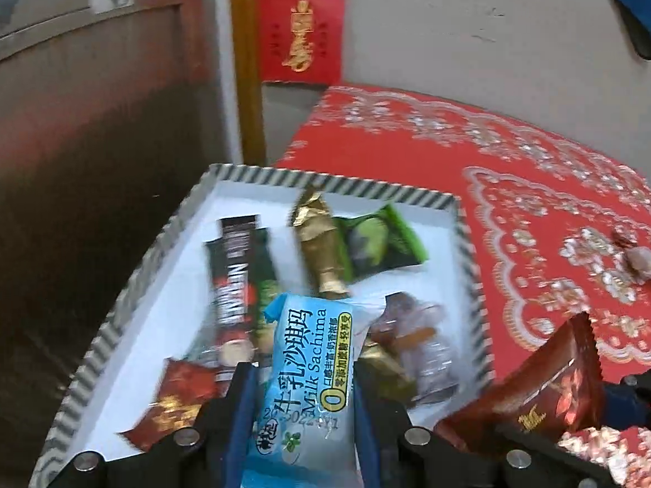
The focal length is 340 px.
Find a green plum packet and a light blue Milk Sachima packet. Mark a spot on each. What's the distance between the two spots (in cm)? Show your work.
Green plum packet: pixel (377, 240), depth ≈ 24.4 cm
Light blue Milk Sachima packet: pixel (300, 457), depth ≈ 9.4 cm
Gap across the image ≈ 10.0 cm
Depth gap = 24.4 - 9.4 = 15.0 cm
Straight-line distance = sqrt(gap across the image^2 + depth gap^2) = sqrt(10.0^2 + 15.0^2) = 18.0 cm
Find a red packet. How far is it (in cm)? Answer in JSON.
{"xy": [300, 4], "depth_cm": 52.3}
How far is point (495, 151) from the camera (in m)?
0.44
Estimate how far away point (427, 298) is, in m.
0.24
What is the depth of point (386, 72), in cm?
60.2
